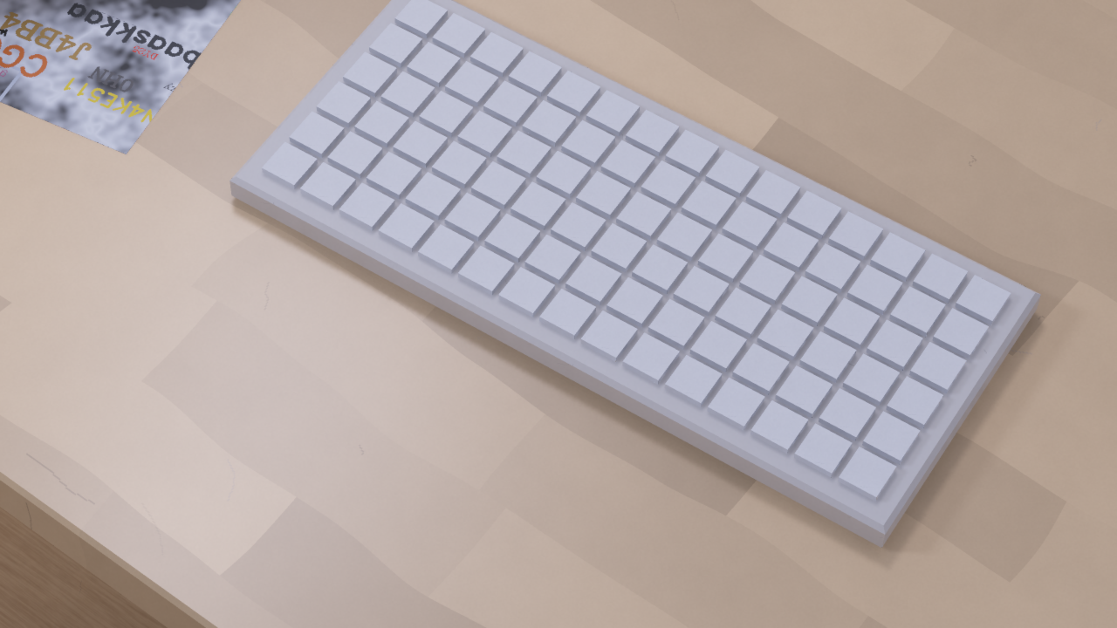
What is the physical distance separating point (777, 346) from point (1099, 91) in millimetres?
205

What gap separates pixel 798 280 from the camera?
1045 mm

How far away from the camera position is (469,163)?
1.071 m

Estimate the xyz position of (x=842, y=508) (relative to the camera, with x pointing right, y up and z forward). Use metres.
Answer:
(0.106, -0.073, 0.988)

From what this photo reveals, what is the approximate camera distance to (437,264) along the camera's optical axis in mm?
1045

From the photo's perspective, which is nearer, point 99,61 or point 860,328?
point 860,328

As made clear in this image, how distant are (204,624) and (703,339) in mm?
220

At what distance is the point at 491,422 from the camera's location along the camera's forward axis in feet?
3.351

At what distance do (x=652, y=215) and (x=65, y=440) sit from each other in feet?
0.810

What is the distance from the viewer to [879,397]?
3.318 ft

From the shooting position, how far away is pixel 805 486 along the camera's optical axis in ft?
3.257

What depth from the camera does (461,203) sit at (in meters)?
1.060

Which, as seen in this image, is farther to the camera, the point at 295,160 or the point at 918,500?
the point at 295,160

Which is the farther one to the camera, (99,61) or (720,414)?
(99,61)

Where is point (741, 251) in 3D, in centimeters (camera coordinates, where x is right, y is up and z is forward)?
(7.2, 2.5, 104.9)

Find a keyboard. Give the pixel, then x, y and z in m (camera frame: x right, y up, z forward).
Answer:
(643, 257), at (0.034, 0.022, 1.046)

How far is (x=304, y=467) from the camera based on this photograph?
1008 millimetres

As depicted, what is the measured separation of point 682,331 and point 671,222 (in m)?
0.053
